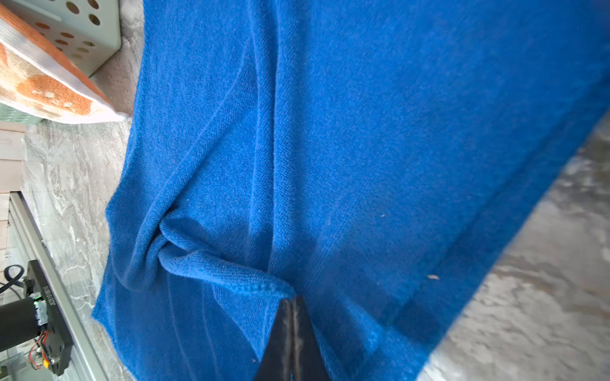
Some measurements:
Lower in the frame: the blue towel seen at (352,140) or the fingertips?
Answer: the fingertips
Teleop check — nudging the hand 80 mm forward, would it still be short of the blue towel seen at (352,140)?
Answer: nope
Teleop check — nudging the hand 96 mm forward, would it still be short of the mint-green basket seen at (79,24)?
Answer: yep
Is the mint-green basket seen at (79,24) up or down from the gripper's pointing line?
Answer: up
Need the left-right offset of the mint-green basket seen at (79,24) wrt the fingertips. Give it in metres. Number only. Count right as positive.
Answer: -0.183
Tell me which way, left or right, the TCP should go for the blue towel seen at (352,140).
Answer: right
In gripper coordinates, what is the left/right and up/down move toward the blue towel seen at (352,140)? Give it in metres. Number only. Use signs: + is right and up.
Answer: (0.030, 0.061)
